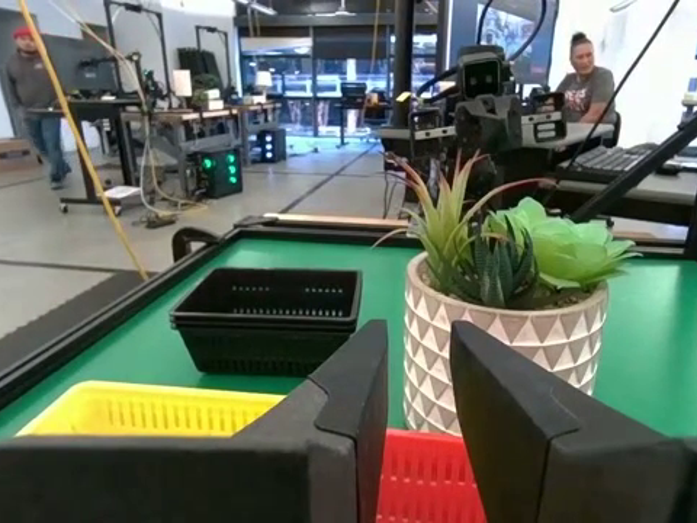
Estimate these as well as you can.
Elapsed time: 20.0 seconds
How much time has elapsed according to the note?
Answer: The elapsed time is 20.0 seconds.
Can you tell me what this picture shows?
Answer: A robot gripper is held over a green tabletop with plastic baskets and a patterned pot of succulent-like plants, in a large workshop space with people and equipment in the background.
i need the depth for the red basket at x=414, y=480
I need it in mm. Answer in JSON.
Answer: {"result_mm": 242}
Guess how far the spot at x=670, y=208 is from the lens. I need it in mm. Answer in JSON.
Answer: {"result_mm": 842}
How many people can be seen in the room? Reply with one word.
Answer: Two
